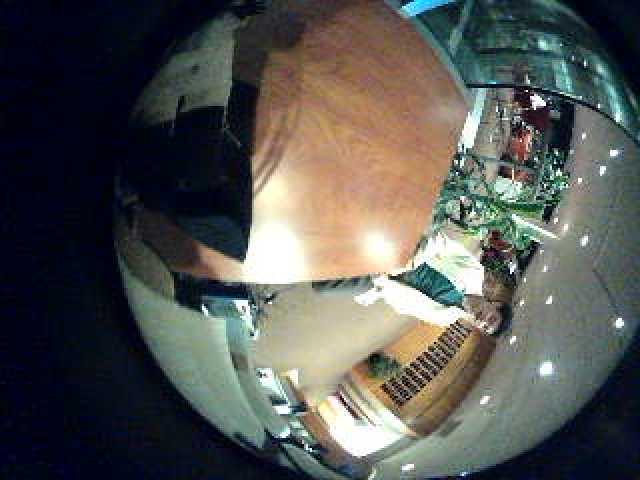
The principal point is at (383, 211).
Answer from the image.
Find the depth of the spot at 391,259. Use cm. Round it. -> Maybe 43 centimeters.
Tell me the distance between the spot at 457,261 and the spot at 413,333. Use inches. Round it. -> 184 inches or so.
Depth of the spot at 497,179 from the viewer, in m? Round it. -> 3.50 meters from the camera.
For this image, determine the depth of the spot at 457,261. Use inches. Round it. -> 31 inches or so.
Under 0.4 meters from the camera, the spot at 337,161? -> Yes.
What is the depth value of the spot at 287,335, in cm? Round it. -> Close to 118 centimeters.
